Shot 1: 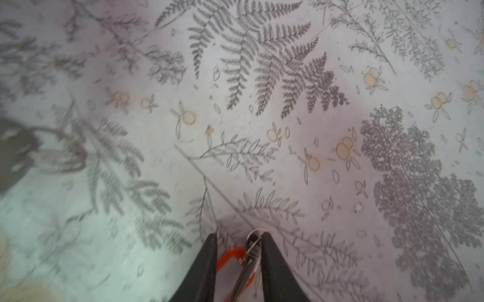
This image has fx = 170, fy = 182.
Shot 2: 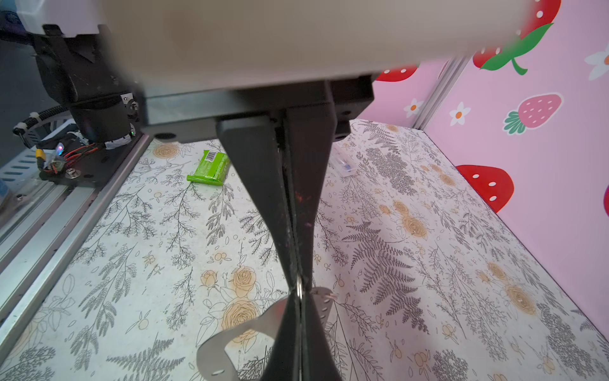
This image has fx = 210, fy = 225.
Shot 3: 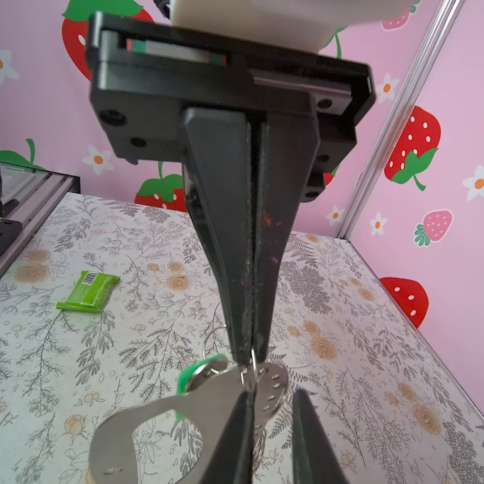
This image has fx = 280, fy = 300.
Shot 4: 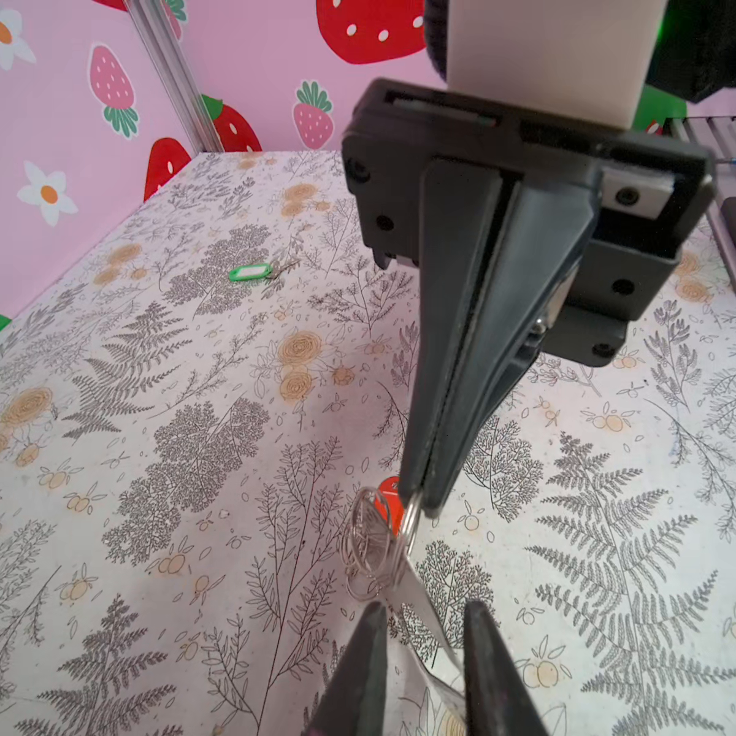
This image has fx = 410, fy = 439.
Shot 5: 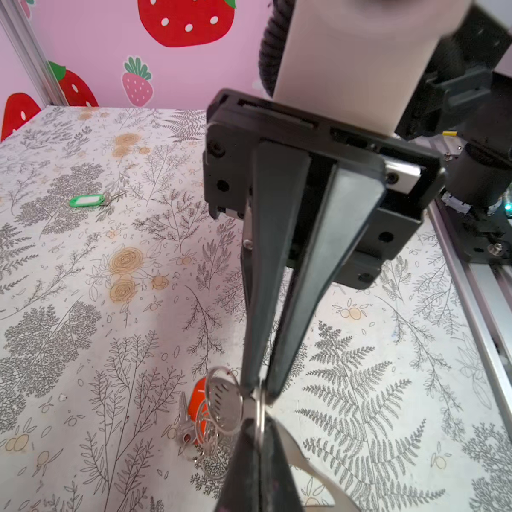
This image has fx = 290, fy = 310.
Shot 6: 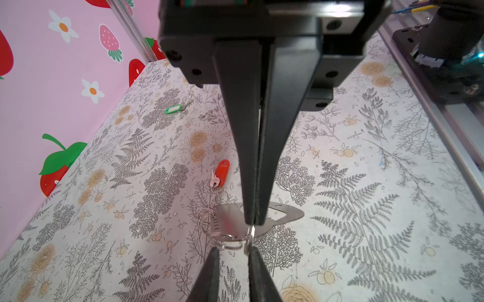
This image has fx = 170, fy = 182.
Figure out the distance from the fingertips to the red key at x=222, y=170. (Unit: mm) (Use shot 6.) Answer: 199mm.
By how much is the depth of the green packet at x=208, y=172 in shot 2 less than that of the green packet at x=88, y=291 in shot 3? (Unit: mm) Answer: 58mm.
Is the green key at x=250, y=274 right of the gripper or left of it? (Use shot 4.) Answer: Left.
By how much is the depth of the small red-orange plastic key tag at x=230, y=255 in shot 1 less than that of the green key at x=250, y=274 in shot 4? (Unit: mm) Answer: 339mm.
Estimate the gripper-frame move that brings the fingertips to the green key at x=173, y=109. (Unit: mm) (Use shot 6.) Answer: 149mm to the left, 1mm up, 374mm forward.
